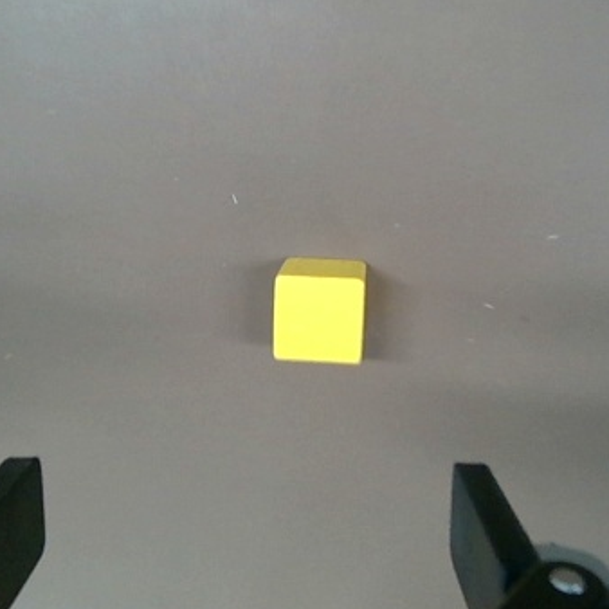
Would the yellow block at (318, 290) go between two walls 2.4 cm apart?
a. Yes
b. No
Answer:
b
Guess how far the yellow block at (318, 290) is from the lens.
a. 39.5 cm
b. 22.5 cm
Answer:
a
